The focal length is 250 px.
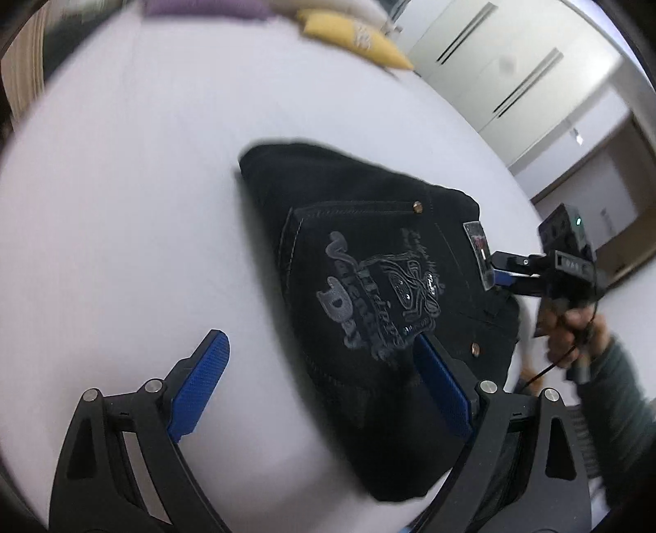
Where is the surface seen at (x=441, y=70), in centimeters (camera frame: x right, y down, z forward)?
(134.4, -221.2, 198.4)

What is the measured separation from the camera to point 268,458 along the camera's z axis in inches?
4.18

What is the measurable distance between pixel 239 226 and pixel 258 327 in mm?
72

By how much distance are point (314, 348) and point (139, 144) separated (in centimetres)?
21.6

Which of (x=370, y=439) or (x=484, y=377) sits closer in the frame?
(x=370, y=439)

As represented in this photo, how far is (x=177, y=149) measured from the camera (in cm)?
17.3

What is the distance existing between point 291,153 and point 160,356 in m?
0.165

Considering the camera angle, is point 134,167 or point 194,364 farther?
point 134,167

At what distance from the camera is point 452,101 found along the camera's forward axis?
2067mm

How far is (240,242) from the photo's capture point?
0.164 metres

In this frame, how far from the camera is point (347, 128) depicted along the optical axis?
0.307 m

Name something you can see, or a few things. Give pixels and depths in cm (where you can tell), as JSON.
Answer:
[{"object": "white bed", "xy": [122, 204], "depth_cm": 13.2}, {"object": "yellow pillow", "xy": [352, 35]}]

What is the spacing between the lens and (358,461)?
0.116 meters

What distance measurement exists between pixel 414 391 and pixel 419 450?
0.039 meters

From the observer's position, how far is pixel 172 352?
0.378 feet

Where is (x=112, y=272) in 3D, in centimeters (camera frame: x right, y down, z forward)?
(-12.7, 0.4, 11.4)

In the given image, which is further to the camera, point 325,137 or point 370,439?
point 325,137

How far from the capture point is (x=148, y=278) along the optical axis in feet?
0.410
